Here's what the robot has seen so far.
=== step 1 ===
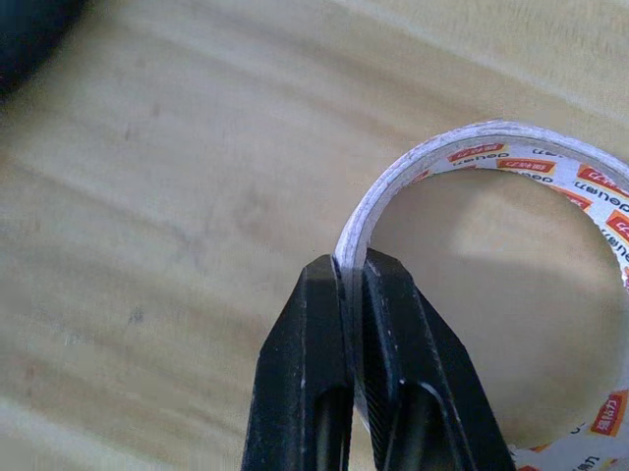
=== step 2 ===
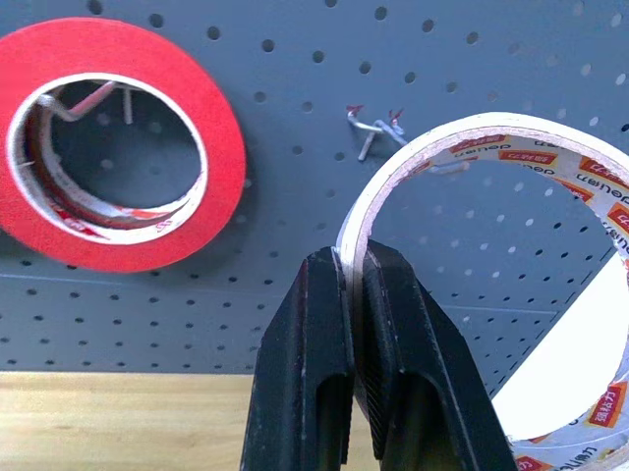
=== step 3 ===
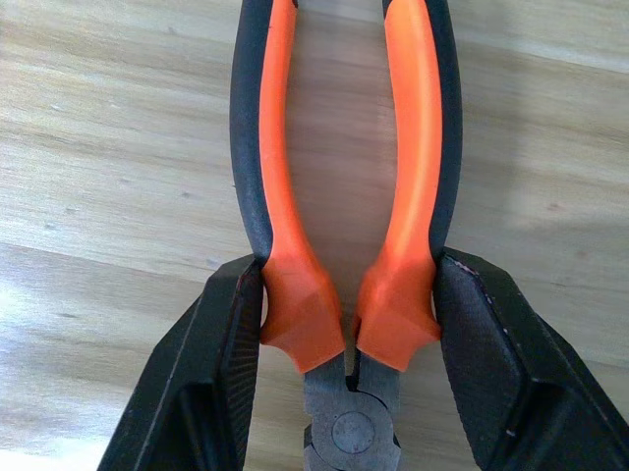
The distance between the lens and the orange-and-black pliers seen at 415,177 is 8.5 cm.
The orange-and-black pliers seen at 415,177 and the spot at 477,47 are 5.3 cm apart.
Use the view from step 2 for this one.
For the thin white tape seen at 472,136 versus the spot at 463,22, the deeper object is the spot at 463,22.
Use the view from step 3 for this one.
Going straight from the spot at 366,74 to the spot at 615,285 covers 9.7 cm.
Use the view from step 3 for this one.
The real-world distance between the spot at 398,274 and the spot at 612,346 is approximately 8.0 cm.
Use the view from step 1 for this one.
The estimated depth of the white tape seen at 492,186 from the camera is 11.5 cm.
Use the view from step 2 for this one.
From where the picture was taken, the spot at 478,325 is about 32.7 cm away.
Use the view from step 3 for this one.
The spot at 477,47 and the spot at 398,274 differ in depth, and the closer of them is the spot at 398,274.
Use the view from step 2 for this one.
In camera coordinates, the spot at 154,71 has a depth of 15.8 cm.
